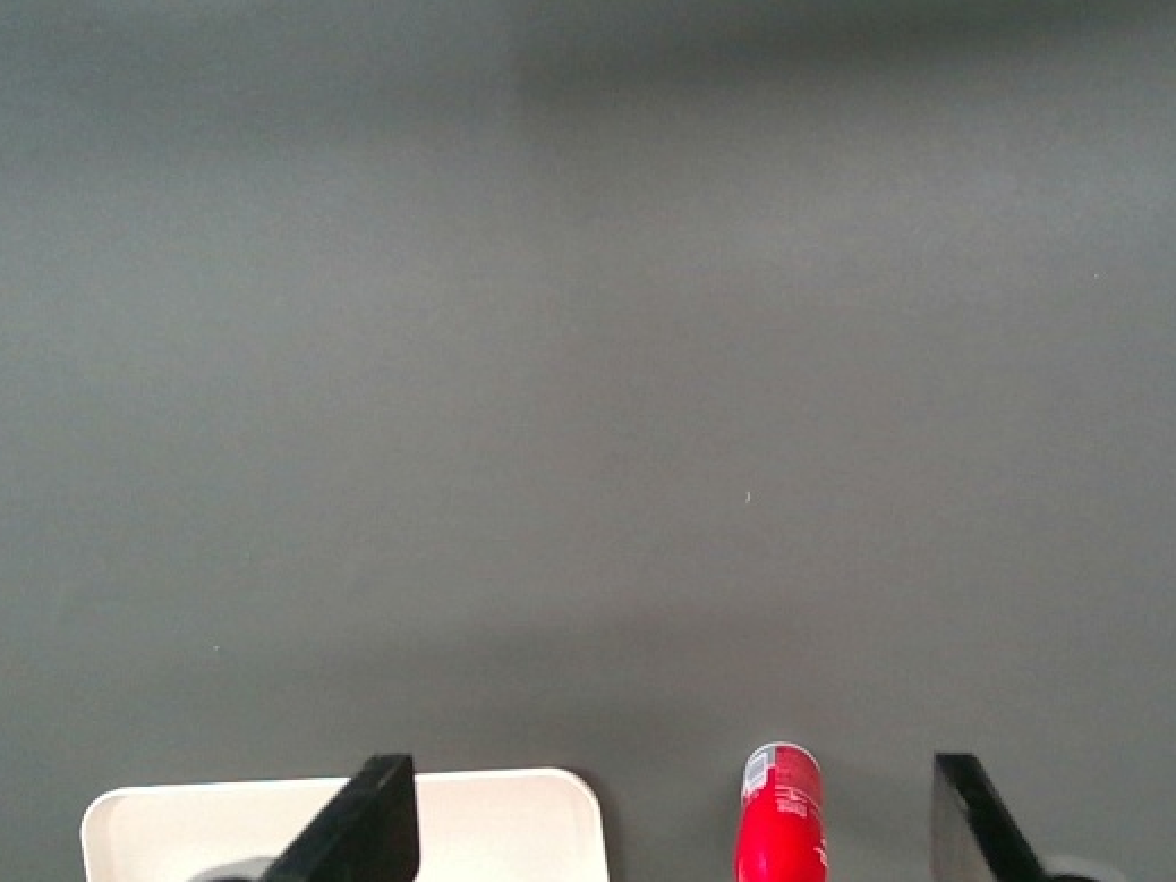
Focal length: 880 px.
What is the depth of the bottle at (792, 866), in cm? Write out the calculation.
Real span: about 5.0 cm
Endpoints: (735, 866), (825, 866)
Apparent span = 825 - 735 = 90 px
Depth = focal length * real span / apparent span = 880 * 5.0 / 90 = 48.9 cm
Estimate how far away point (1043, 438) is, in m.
0.553
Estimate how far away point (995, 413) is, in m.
0.553
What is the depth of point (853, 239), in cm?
54.6
